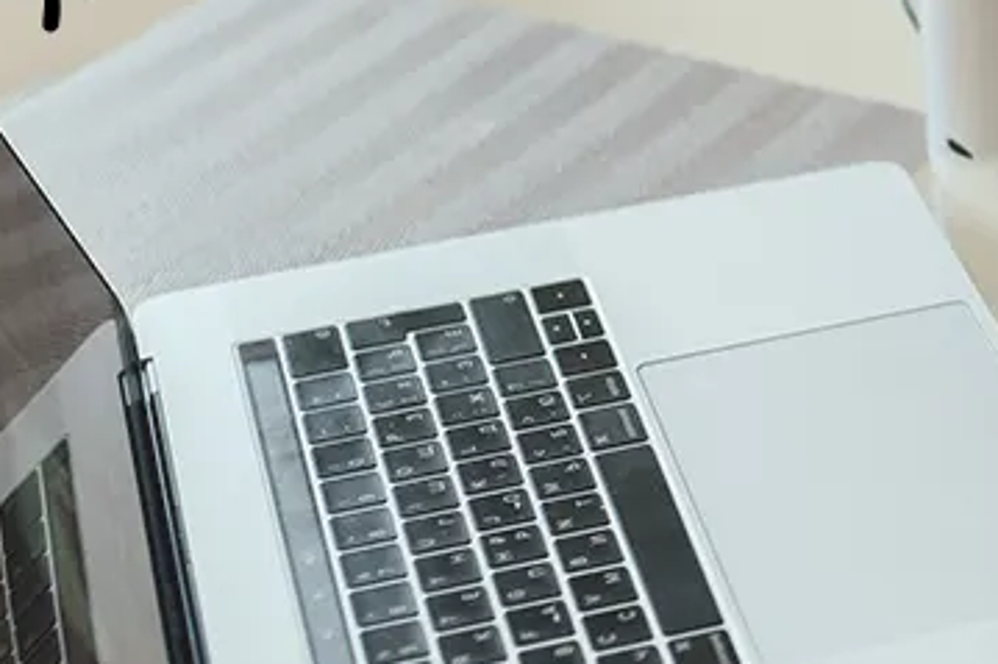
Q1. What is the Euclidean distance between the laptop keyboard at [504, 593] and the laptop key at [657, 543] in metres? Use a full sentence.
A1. distance from the laptop keyboard at [504, 593] to the laptop key at [657, 543] is roughly 0.045m

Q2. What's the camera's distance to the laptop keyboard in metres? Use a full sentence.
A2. Seen from the camera, the laptop keyboard lies at a depth of 1.057m.

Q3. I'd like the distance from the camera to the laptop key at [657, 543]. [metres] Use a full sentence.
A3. From the look of it, the laptop key at [657, 543] is 1.074m from the camera.

